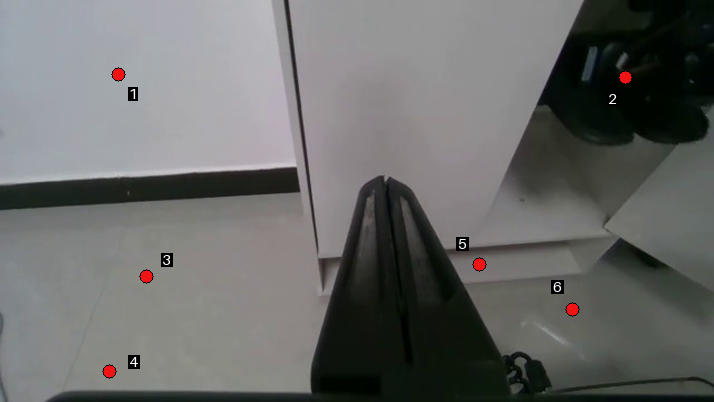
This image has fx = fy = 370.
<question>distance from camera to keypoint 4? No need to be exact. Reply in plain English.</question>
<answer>Depth: 0.61 meters.</answer>
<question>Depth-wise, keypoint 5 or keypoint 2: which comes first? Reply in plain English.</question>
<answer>Keypoint 2 is closer to the camera.</answer>
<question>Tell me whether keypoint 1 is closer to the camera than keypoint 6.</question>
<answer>yep</answer>
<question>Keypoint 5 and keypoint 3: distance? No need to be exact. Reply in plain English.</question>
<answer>That's roughly 0.67 meters.</answer>
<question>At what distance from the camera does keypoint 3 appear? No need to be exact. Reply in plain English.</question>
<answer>0.71 meters or so.</answer>
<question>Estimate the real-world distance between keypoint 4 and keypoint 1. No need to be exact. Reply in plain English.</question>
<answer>About 0.51 meters apart.</answer>
